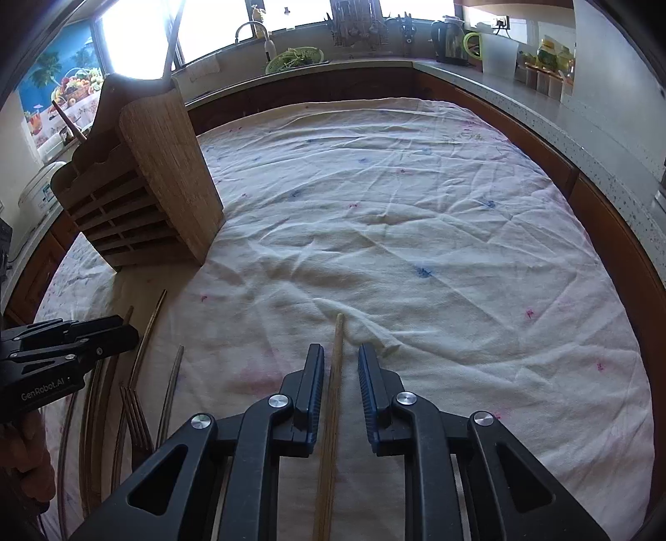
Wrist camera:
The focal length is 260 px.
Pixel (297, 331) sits 13.9 centimeters from the camera.
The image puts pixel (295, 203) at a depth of 21.0 centimeters.
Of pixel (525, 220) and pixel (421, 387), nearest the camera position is pixel (421, 387).
